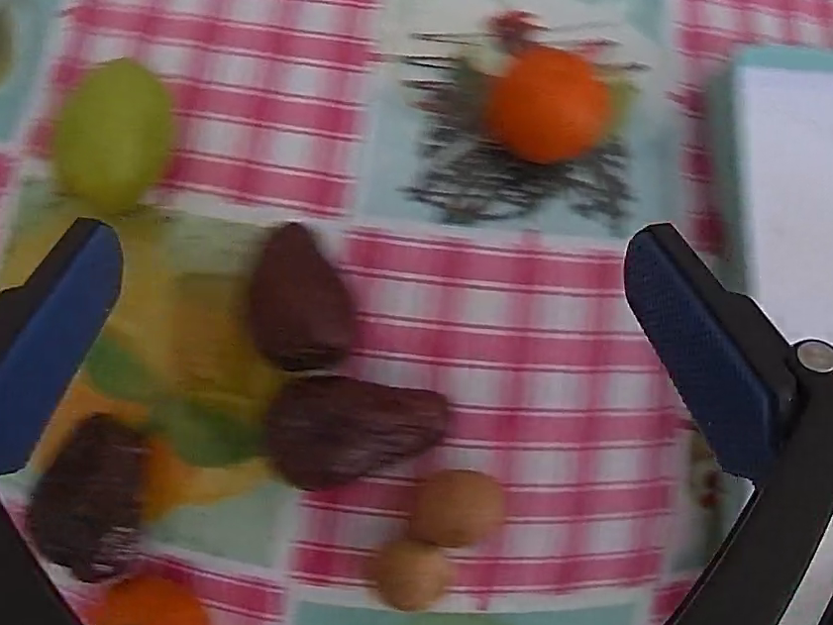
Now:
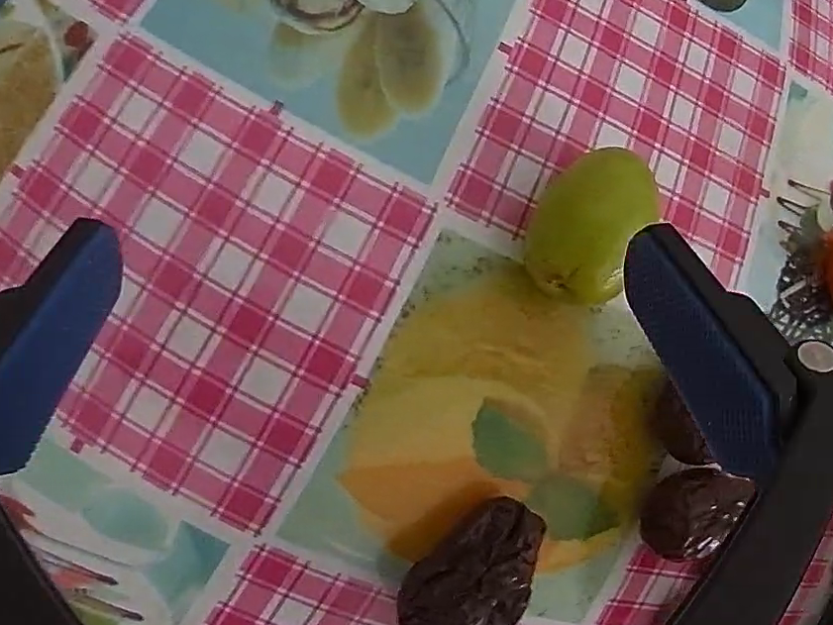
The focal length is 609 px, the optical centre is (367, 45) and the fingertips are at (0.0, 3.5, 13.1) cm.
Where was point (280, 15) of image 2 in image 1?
out of view
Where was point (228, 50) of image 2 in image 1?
out of view
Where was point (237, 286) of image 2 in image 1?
out of view
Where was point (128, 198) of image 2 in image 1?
out of view
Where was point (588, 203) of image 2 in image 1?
[92, 124]
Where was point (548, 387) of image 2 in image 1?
[131, 301]
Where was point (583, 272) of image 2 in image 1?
[90, 188]
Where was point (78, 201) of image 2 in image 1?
out of view
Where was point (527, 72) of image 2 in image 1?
[86, 25]
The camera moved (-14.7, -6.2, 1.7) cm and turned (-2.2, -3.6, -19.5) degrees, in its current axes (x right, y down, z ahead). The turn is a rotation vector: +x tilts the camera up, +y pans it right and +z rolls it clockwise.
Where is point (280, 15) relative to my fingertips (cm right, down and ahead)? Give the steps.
Match in image 1: out of view, so can't triangulate
Estimated depth ~ 21.3 cm
Right of the camera = (x - centre x) * depth / focal length = (280 - 367) * 21.3 / 609 = -3.0 cm
Down from the camera = (y - centre y) * depth / focal length = (15 - 45) * 21.3 / 609 = -1.0 cm
From the fingertips = (right, down, depth) - fingertips = (-3.0, -1.0, 21.3) - (0.0, 3.5, 13.1) = (-3.0, -4.5, 8.2) cm
Between the fingers? no
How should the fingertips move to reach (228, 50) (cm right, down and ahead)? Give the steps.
Match in image 1: out of view, so can't triangulate
Estimated depth ~ 20.5 cm
Right of the camera = (x - centre x) * depth / focal length = (228 - 367) * 20.5 / 609 = -4.7 cm
Down from the camera = (y - centre y) * depth / focal length = (50 - 45) * 20.5 / 609 = 0.2 cm
From the fingertips = (right, down, depth) - fingertips = (-4.7, 0.2, 20.5) - (0.0, 3.5, 13.1) = (-4.7, -3.3, 7.4) cm
Between the fingers? no
